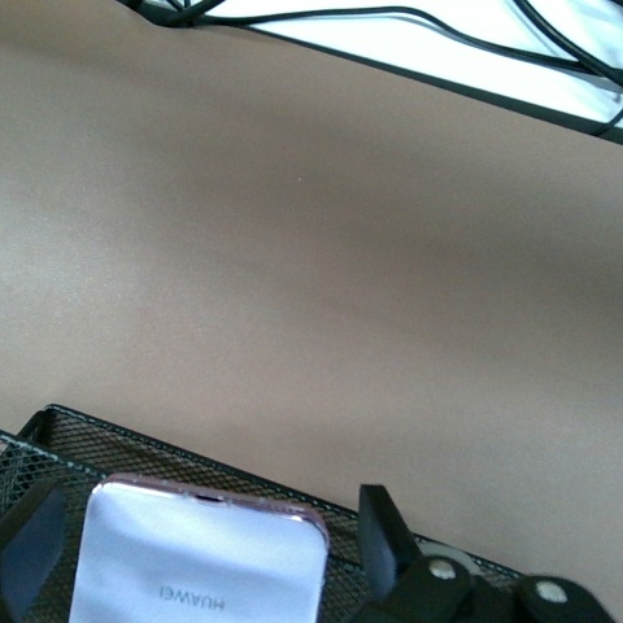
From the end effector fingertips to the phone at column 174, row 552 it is 22 mm.
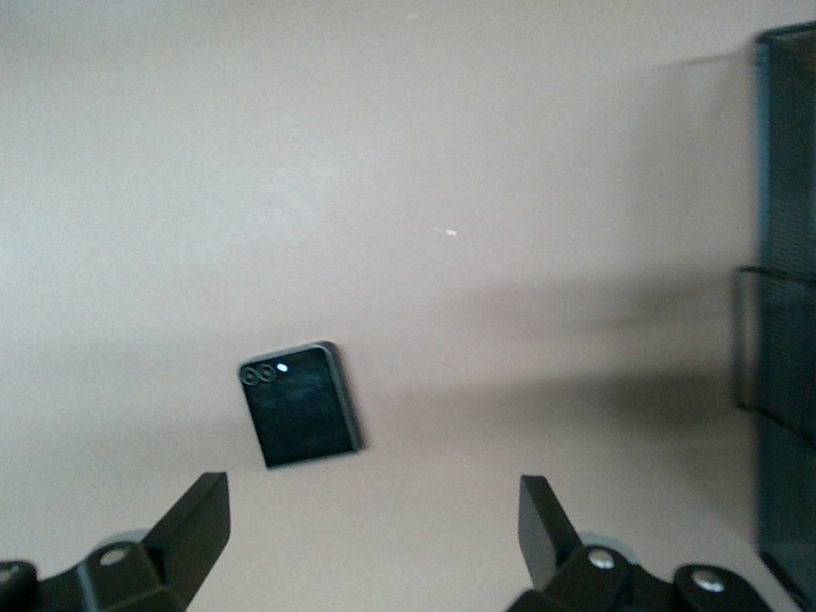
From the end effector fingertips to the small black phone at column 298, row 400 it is 202 mm.
